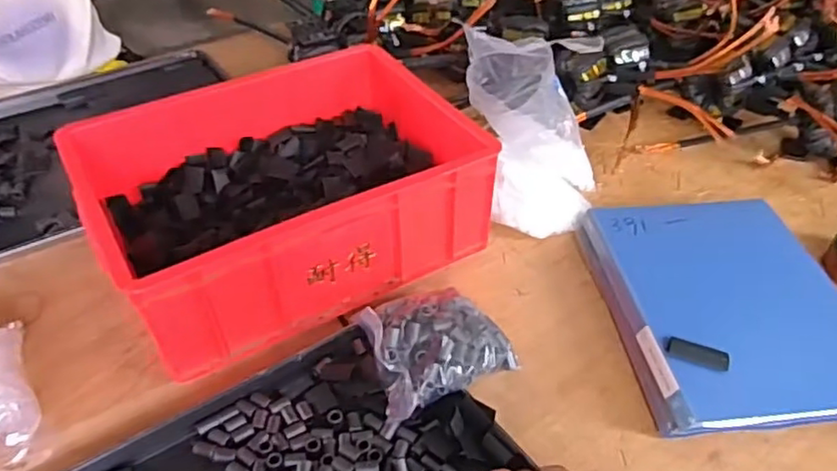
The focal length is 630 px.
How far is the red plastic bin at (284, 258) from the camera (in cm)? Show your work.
Edge pixels: (109, 281), (472, 120)
True size ≈ 46.9 cm
Size in pixels = √((472 − 109)² + (281 − 120)²) = 397 px
Depth = focal length × true size / size in pixels = 630 × 46.9 / 397 = 74.4 cm
